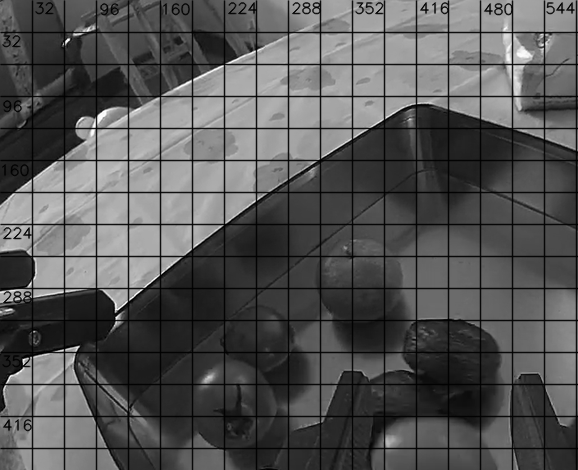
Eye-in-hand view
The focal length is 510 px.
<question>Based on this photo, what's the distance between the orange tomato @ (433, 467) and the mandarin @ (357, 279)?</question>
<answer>98 millimeters</answer>
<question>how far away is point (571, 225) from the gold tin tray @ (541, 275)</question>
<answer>39 millimeters</answer>
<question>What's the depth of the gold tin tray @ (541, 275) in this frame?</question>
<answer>222 millimeters</answer>
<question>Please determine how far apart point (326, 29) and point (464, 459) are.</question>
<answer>552 millimeters</answer>
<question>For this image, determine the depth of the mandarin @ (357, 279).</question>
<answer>220 millimeters</answer>
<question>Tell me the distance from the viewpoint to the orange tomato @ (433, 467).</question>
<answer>137 millimeters</answer>
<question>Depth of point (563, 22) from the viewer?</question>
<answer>294 millimeters</answer>
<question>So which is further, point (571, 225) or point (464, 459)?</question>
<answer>Point (571, 225)</answer>
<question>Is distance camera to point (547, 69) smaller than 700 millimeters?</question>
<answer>Yes</answer>
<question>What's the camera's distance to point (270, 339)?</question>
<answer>219 millimeters</answer>
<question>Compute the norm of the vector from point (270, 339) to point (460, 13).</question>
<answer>479 millimeters</answer>
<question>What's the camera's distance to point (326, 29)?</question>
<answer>586 millimeters</answer>
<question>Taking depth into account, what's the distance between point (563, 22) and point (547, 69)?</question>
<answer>38 millimeters</answer>
